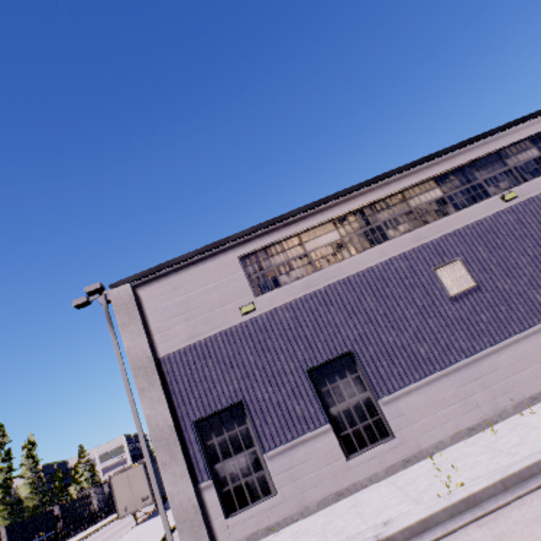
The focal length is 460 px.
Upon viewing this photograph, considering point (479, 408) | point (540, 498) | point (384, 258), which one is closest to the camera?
point (540, 498)

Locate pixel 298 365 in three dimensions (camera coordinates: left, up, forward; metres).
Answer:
(-0.78, -2.66, 14.20)

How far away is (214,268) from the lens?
15029 millimetres

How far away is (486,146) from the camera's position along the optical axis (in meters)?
16.3

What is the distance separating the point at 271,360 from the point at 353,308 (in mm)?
2959

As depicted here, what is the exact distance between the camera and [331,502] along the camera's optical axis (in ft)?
43.4

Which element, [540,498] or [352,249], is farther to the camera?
[352,249]

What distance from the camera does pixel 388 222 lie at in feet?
51.4

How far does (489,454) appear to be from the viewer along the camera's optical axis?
1103 cm

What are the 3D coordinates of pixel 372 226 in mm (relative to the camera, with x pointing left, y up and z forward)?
(-3362, 1546, 15622)

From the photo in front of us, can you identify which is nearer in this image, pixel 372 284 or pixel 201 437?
pixel 201 437

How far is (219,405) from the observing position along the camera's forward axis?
13.9m

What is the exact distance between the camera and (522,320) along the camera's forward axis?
47.9ft

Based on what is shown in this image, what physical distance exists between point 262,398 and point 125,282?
549 centimetres

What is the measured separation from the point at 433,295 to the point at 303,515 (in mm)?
7092

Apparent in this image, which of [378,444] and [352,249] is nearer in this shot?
[378,444]

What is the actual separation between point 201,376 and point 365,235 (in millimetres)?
6834

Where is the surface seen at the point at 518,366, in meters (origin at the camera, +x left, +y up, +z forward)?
(-7.00, -2.60, 14.23)

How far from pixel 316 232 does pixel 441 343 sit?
196 inches

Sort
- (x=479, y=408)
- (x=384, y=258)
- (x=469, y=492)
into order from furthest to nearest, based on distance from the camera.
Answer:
(x=384, y=258) > (x=479, y=408) > (x=469, y=492)

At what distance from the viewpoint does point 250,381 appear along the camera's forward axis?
14.1m

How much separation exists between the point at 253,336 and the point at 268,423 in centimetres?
238

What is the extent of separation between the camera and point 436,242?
1530cm
